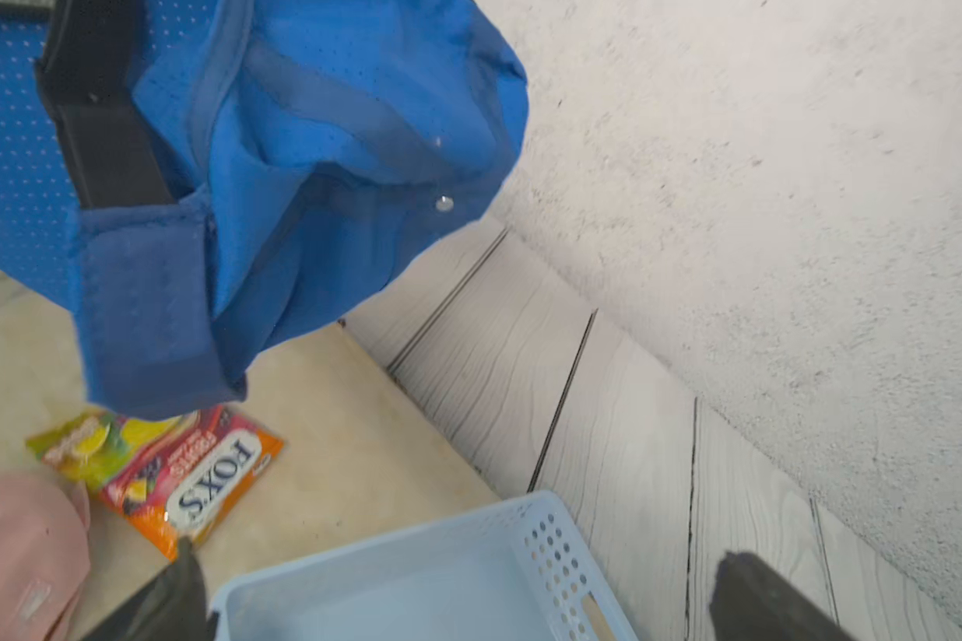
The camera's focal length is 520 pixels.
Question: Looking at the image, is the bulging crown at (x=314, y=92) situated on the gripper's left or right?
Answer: Left.

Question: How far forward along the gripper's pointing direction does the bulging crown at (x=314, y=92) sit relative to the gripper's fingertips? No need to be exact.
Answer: Roughly 100 mm.

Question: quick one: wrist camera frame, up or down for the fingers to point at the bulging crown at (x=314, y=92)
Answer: Up.

